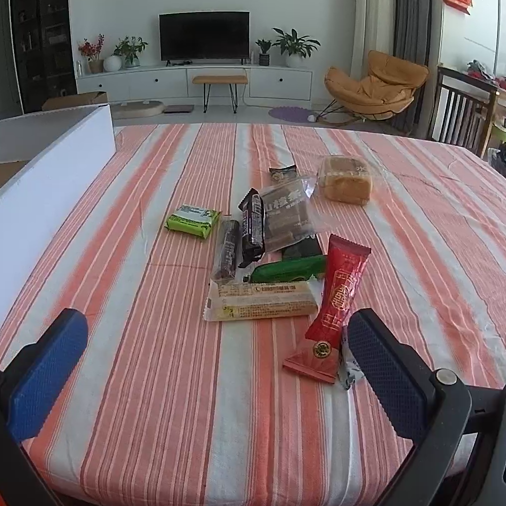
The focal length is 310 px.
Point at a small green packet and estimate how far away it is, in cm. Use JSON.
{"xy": [193, 222], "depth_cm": 36.0}
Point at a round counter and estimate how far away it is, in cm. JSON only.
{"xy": [162, 378], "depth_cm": 21.1}
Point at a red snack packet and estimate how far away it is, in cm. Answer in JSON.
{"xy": [337, 303], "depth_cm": 23.2}
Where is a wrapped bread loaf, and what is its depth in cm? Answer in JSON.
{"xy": [344, 181], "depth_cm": 39.6}
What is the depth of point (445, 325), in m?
0.228
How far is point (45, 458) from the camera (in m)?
0.144
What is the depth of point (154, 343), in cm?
23.9
